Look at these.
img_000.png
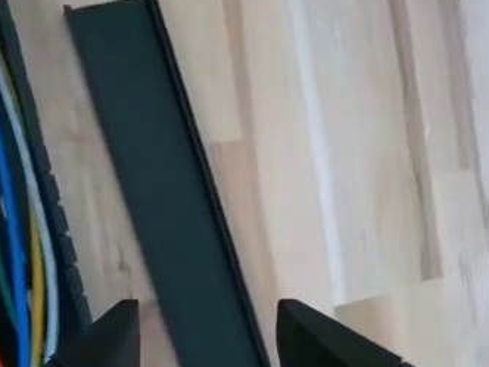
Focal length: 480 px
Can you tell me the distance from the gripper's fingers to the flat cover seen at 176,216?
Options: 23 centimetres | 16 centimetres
16 centimetres
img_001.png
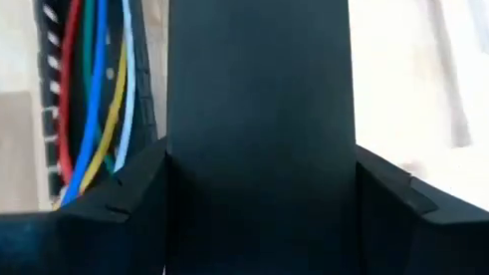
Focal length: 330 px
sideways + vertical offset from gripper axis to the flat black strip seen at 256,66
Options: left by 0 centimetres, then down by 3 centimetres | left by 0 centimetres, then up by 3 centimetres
left by 0 centimetres, then up by 3 centimetres
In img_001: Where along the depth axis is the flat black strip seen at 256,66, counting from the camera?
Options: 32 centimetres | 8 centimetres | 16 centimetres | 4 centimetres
8 centimetres
